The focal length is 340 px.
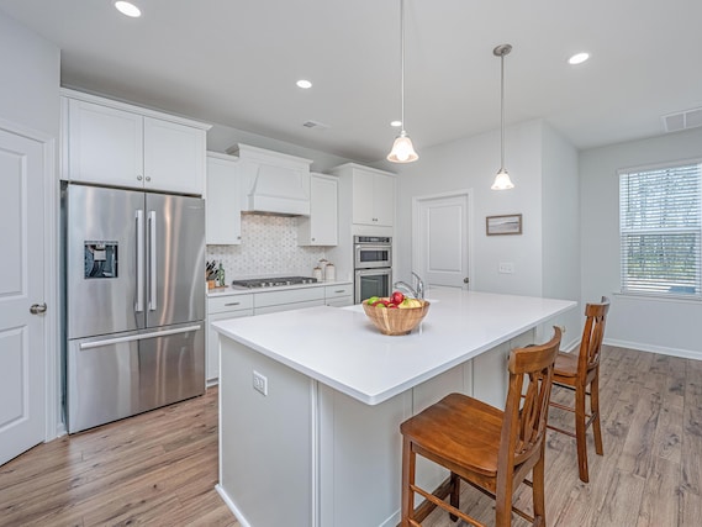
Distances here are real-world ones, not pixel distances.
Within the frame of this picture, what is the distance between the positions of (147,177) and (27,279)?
1071mm

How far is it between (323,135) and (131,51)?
2094 millimetres

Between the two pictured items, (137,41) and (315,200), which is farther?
(315,200)

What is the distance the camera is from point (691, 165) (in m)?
3.79

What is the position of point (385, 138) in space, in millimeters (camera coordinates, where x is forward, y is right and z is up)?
(4191, 437, 1553)

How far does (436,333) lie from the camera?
5.12 ft

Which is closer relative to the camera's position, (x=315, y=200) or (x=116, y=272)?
(x=116, y=272)

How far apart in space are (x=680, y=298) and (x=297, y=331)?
15.7 feet

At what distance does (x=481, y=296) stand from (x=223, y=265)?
108 inches

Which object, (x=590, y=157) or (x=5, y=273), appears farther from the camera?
(x=590, y=157)

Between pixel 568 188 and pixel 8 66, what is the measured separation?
5255mm

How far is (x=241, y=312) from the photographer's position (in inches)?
133

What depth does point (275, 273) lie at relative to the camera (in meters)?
4.32

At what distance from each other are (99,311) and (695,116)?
18.9 ft

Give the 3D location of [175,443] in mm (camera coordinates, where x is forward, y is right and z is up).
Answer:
(2329, -1184, -1223)

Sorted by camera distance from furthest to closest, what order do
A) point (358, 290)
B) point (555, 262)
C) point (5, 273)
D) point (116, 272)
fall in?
point (358, 290), point (555, 262), point (116, 272), point (5, 273)

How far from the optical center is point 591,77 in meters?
2.63

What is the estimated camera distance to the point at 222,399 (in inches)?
71.8

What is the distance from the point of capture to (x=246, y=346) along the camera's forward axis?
5.20 feet

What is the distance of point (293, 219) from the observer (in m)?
4.48

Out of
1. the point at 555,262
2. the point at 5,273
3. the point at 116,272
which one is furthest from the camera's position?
the point at 555,262

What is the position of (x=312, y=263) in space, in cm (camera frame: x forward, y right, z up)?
(472, -53, 0)

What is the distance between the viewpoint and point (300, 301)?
12.7 feet
